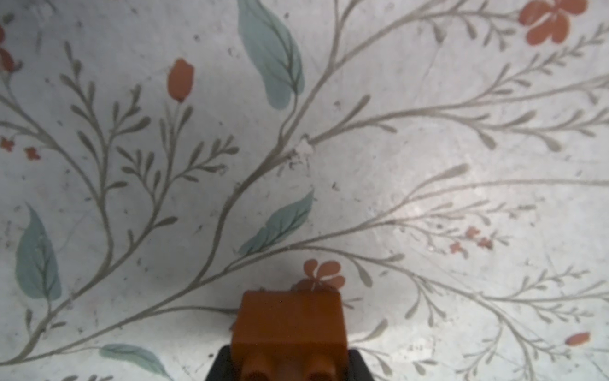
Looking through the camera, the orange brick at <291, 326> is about 8.7 cm away.
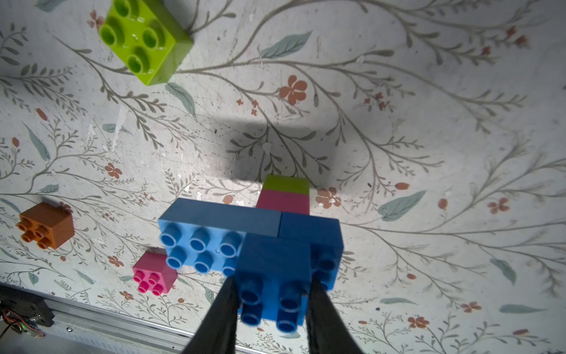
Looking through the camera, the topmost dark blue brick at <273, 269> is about 8.2 cm away.
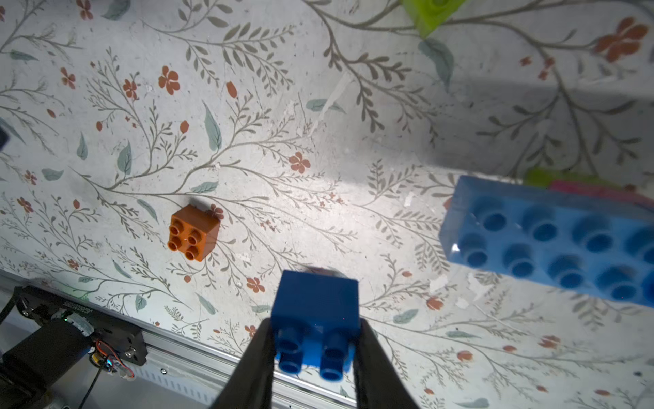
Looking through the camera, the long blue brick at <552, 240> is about 8.2 cm away.
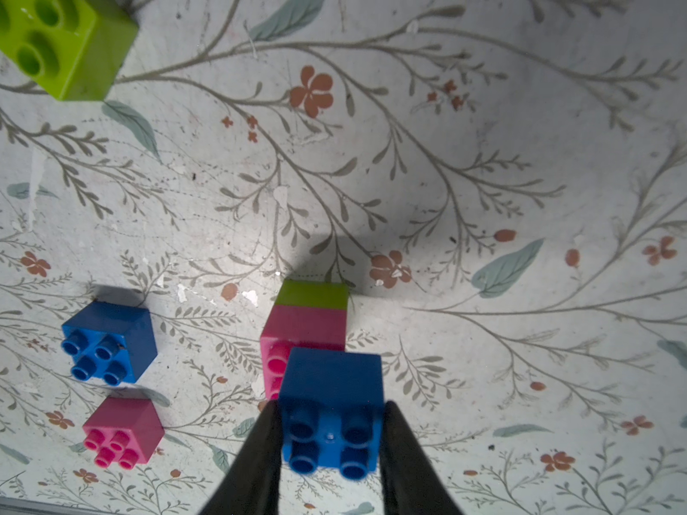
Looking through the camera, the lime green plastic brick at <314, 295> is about 13.2 cm away.
